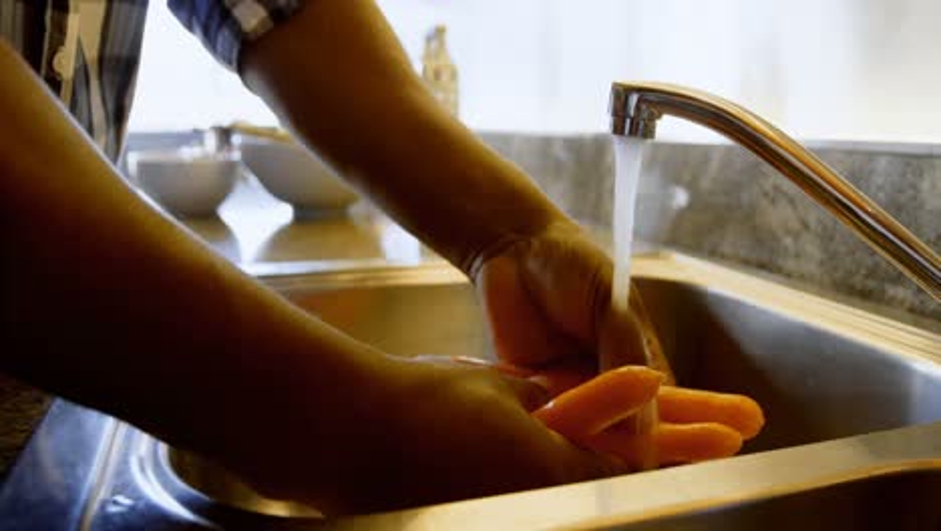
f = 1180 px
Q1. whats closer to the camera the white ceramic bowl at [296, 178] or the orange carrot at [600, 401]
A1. The orange carrot is closer.

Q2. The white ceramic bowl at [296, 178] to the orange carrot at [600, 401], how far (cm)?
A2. ~101.9 centimetres

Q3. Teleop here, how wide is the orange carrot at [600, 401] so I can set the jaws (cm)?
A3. Close to 2.8 centimetres.

